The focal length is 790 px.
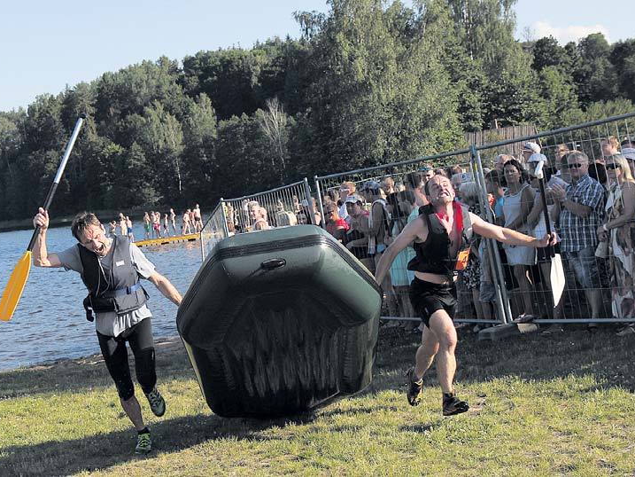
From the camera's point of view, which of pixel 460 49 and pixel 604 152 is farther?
pixel 460 49

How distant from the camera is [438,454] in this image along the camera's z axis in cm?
523

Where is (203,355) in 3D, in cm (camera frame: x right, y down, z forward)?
(-84, 86, 578)

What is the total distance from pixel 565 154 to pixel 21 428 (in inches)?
242

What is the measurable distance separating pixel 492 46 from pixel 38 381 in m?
72.9

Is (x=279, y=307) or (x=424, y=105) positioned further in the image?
(x=424, y=105)

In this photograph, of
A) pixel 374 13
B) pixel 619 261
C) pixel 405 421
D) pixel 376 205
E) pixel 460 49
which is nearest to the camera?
pixel 405 421

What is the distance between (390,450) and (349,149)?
53.5m

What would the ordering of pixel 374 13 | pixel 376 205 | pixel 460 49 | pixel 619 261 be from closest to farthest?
pixel 619 261 → pixel 376 205 → pixel 374 13 → pixel 460 49

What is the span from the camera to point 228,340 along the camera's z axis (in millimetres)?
5673

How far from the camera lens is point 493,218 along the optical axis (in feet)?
28.7

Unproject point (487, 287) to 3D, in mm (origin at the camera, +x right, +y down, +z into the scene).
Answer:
(1907, 552, 8895)

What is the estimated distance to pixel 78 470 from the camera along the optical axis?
19.4 feet

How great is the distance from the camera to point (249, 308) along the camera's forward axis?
5490 millimetres

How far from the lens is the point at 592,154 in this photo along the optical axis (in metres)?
8.14

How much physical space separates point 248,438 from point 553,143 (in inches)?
180

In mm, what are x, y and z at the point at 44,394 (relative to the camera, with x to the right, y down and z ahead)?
(-3274, 1876, 9381)

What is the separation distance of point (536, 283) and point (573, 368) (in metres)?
1.88

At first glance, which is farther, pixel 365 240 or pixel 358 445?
pixel 365 240

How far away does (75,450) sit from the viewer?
21.3ft

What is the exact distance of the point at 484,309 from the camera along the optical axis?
8.97 meters

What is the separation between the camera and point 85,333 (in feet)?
55.0

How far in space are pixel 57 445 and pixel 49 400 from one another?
91.7 inches
